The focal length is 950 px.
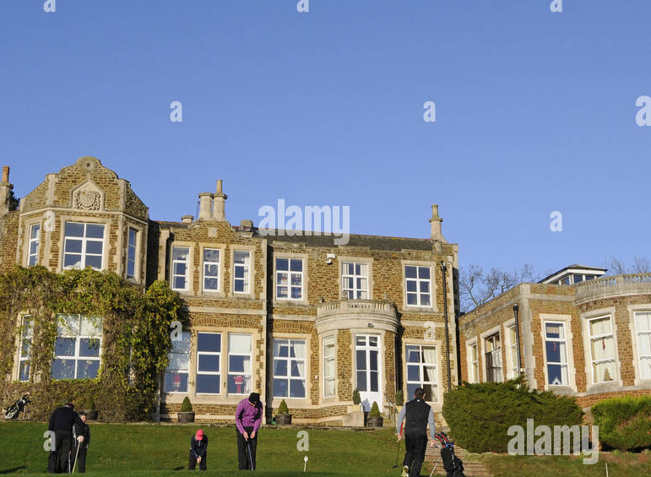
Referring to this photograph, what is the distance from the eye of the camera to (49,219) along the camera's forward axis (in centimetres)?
3462

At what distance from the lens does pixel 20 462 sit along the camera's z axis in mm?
22633

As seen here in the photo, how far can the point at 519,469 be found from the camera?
23246 millimetres

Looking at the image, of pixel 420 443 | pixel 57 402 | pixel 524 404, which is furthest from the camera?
pixel 57 402

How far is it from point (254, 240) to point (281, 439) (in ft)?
38.4

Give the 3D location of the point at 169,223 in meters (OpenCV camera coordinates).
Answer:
(-6.41, -0.62, 38.92)

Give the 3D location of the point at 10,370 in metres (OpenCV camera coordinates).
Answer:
(-10.84, 4.53, 32.41)

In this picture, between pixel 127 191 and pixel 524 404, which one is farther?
pixel 127 191

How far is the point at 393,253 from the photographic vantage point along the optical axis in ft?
132

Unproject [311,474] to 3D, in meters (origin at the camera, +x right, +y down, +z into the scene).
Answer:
(-0.25, 4.42, 17.74)

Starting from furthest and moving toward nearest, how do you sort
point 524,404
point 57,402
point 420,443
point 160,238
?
point 160,238, point 57,402, point 524,404, point 420,443

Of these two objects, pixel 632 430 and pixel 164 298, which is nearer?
pixel 632 430

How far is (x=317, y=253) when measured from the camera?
3956 centimetres

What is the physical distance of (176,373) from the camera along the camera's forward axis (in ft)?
118

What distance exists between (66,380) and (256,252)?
960 cm

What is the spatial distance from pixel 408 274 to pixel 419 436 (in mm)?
24005

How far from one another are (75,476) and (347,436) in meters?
15.0

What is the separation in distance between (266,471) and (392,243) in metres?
25.3

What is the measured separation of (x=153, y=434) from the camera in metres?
28.1

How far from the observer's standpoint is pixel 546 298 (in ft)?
115

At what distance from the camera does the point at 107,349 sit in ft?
109

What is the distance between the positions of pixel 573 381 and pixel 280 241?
13.1 m

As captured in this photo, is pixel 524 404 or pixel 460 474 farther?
pixel 524 404
